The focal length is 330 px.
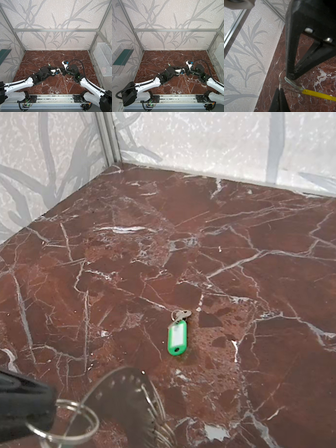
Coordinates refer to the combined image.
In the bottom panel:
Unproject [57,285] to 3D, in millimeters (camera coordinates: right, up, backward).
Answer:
(-179, -7, -513)

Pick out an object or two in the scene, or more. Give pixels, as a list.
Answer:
- large thin grey metal keyring [121,384]
- small double-looped wire split ring [69,419]

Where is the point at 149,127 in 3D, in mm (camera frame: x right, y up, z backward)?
(-49, 307, -753)

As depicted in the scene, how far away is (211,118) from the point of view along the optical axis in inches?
25.73

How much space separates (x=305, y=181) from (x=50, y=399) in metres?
0.59

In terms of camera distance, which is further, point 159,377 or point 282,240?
point 282,240

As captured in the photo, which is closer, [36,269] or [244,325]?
[244,325]

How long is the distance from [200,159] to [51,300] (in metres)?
0.41

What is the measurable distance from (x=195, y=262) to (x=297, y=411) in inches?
8.90

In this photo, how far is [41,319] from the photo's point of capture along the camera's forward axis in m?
0.46

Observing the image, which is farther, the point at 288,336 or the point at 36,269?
the point at 36,269

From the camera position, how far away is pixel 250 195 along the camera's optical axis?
1.968 ft

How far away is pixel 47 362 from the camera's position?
401 millimetres

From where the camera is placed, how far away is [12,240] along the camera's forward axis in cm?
64.5

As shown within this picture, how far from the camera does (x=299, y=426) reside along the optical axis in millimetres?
324

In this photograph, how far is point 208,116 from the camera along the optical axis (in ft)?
2.15

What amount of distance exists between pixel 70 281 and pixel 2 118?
38.4 centimetres

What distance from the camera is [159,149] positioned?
768mm
